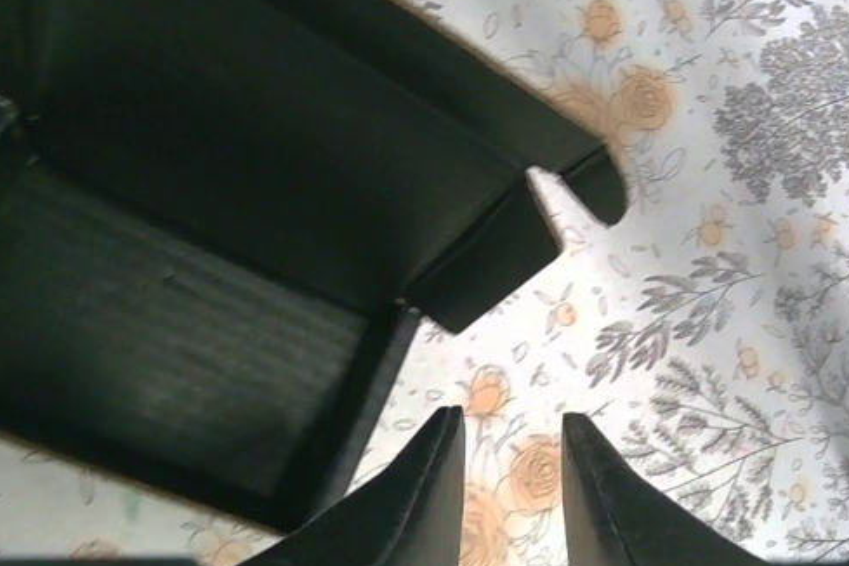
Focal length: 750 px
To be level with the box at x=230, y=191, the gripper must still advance 8.9 cm.
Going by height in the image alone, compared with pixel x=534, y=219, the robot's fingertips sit lower.
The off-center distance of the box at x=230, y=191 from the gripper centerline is 8.4 cm to the left.
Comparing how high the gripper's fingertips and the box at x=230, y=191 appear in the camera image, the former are lower.
